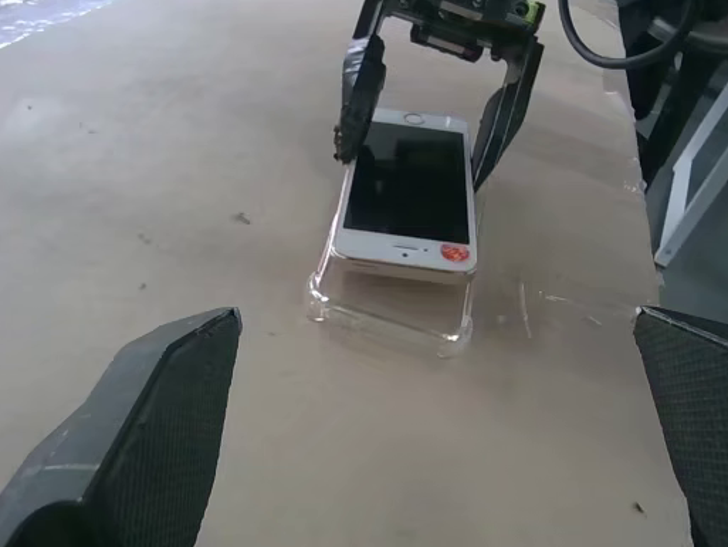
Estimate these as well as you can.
depth from camera for the case located at (386, 307) -> ~8.2 inches
What depth does the camera see the point at (339, 199) at? -> ~9.1 inches
i need the depth for the point at (369, 479) -> ~6.1 inches
How far does the point at (562, 336) lie from the point of view of this shot? -> ~8.3 inches
quick q: the point at (124, 50) under 30 inches from the cam? -> yes
What depth would a depth sensor at the camera report for the point at (362, 128)? -> ~9.7 inches
Given the point at (258, 151) and the point at (429, 409), return the one closer to the camera. -> the point at (429, 409)
what's the real distance the case located at (386, 307) to the point at (339, 199) -> ~2.1 inches
